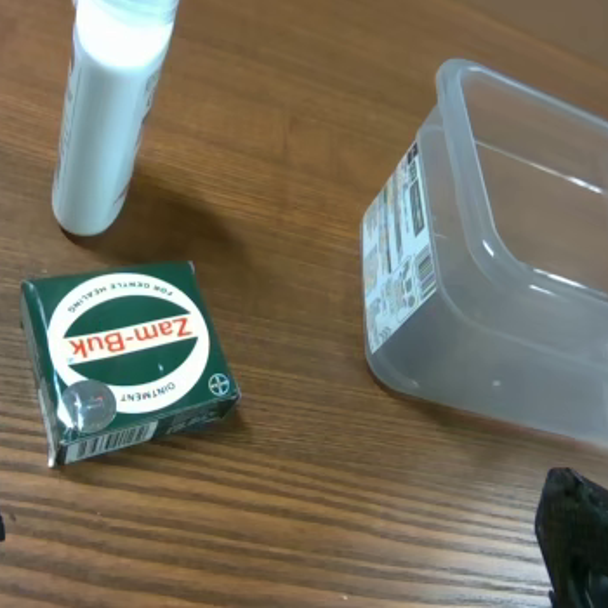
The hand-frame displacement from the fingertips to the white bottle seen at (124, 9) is 1.8 in to the left, 3.0 in up and 5.0 in forward.
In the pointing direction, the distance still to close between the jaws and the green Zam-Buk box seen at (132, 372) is 3.4 in.
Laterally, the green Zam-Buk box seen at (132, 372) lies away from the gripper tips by 1.8 in to the left.
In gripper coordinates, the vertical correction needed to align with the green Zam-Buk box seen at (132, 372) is 1.3 in down.
